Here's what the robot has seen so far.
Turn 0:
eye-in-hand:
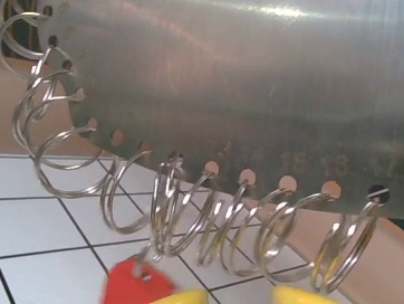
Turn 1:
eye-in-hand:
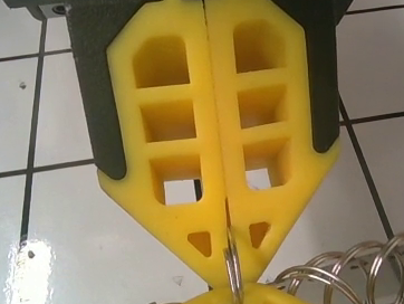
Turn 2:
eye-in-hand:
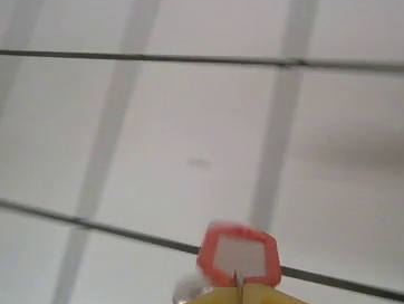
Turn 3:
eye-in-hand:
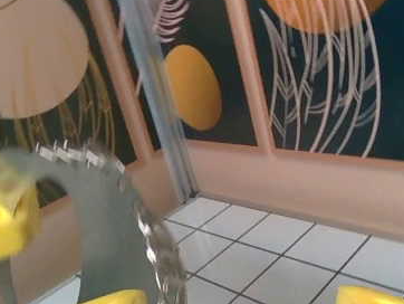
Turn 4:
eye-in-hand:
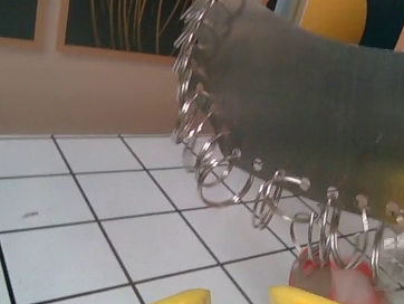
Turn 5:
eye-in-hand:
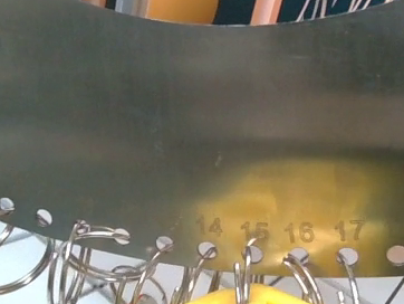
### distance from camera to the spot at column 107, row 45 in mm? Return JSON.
{"answer_mm": 87}

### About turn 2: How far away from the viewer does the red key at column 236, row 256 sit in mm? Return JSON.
{"answer_mm": 124}

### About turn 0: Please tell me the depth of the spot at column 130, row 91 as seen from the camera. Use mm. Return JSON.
{"answer_mm": 112}

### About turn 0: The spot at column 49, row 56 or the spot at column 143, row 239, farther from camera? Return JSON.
{"answer": "spot at column 143, row 239"}

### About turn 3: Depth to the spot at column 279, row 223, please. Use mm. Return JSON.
{"answer_mm": 770}

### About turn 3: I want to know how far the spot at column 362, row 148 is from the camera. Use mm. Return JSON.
{"answer_mm": 662}

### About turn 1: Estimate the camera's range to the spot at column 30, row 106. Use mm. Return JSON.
{"answer_mm": 304}

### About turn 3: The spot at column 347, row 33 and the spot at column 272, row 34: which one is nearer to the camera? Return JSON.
{"answer": "spot at column 347, row 33"}

